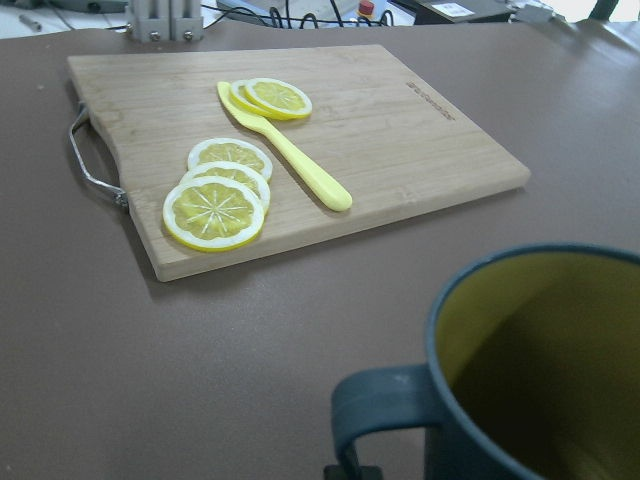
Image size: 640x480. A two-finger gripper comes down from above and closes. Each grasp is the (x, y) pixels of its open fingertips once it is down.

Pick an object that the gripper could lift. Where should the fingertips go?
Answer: [[156, 190], [282, 223]]

